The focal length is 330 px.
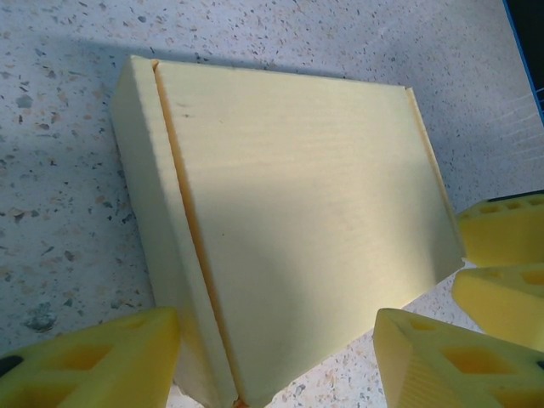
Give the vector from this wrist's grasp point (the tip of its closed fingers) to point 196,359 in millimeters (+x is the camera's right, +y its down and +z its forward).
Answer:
(-23, 11, 1)

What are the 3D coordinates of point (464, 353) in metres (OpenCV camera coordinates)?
(0.041, 0.032, 0.070)

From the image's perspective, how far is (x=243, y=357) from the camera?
0.297ft

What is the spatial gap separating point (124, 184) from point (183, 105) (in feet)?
0.14

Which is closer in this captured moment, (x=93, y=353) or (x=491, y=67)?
(x=93, y=353)

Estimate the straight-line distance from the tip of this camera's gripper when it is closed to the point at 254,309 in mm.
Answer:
8

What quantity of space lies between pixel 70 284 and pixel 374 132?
137 mm

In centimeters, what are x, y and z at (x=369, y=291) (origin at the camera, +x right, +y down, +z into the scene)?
(3.7, 3.4, 12.6)

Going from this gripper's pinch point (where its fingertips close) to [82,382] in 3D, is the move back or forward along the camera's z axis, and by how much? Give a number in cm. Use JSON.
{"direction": "back", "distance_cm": 3.6}

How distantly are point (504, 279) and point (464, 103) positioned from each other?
10.69 inches

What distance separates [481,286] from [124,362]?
0.436ft

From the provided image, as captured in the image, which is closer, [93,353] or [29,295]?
[93,353]

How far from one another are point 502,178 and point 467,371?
0.36 metres

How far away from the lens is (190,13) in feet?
0.53

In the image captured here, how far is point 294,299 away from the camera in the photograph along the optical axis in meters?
0.10

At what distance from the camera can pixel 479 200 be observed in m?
0.31

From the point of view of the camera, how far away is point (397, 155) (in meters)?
0.16

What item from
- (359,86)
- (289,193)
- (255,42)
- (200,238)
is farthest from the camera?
(255,42)

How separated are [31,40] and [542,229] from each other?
0.25 m

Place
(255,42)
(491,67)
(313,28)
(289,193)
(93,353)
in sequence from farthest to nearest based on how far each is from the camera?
1. (491,67)
2. (313,28)
3. (255,42)
4. (289,193)
5. (93,353)

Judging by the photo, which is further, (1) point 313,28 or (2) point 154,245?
(1) point 313,28

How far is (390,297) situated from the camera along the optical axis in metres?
0.13

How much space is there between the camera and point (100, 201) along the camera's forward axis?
4.64 inches

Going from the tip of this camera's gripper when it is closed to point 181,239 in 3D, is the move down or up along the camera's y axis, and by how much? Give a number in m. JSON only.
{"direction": "up", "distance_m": 0.024}

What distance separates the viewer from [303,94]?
0.13 meters

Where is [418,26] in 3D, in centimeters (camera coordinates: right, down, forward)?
(14.1, -16.9, 31.4)

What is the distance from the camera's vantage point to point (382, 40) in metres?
0.27
